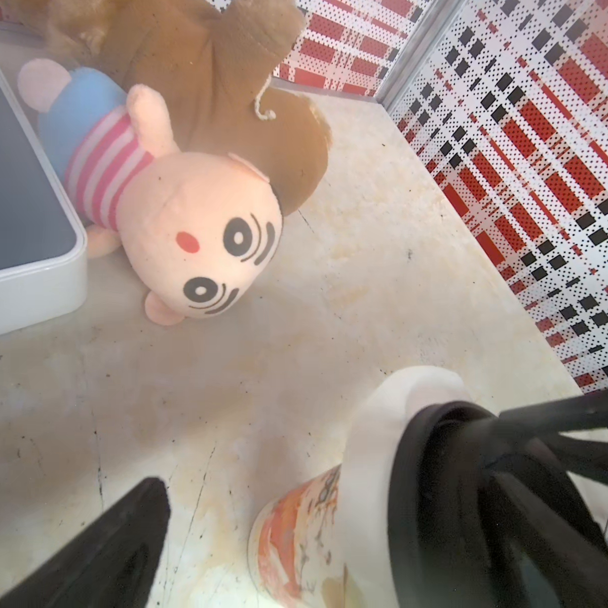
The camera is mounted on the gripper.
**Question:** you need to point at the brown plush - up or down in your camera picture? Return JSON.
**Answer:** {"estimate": "up"}

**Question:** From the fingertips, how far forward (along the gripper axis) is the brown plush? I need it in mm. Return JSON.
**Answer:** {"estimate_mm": 240}

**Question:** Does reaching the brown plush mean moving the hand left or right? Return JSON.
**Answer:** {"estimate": "left"}

